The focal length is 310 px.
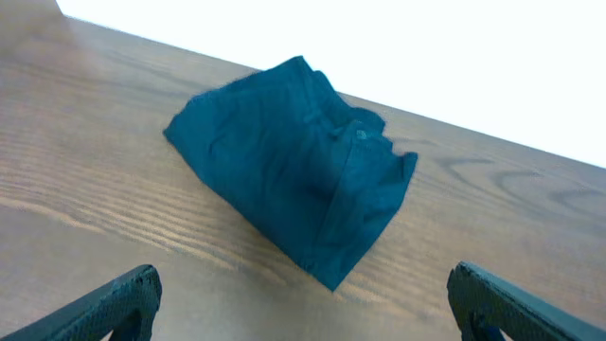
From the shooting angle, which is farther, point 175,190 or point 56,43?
point 56,43

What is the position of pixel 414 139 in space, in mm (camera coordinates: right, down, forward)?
(185, -54, 526)

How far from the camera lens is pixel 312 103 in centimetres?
48.0

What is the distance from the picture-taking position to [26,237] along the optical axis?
340 mm

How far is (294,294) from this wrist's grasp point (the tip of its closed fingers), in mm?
282

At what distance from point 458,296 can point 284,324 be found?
287mm

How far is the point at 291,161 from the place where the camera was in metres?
0.430

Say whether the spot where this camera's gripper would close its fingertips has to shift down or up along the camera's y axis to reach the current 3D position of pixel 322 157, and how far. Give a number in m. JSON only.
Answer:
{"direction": "up", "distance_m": 0.053}

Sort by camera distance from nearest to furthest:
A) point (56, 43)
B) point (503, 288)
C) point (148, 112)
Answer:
point (503, 288) → point (148, 112) → point (56, 43)

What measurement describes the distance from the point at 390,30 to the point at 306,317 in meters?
0.403

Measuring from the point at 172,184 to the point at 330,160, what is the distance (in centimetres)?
21.4

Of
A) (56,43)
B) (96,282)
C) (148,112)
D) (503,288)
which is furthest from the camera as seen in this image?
(56,43)

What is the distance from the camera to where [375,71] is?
1.664 ft

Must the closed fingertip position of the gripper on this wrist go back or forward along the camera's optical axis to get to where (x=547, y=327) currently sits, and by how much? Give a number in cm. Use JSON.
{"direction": "back", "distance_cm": 3.4}

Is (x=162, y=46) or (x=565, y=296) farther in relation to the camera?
(x=162, y=46)

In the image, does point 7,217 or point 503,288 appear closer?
point 503,288

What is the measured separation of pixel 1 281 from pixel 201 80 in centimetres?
36.4

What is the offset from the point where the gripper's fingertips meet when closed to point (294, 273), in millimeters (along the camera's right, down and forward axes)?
(-12, 89, 273)

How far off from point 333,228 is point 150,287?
29.6 cm

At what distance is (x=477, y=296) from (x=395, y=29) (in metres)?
0.443

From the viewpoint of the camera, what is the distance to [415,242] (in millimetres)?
418

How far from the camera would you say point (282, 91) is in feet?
1.520

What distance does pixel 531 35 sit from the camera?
41.2cm

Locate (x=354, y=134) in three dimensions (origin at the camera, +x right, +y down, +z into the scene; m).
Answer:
(0.067, -0.050, 0.424)

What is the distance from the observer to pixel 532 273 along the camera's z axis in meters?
0.422

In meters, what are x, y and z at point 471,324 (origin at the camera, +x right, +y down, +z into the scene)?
(0.045, 0.042, 0.084)

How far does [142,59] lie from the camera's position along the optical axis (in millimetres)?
527
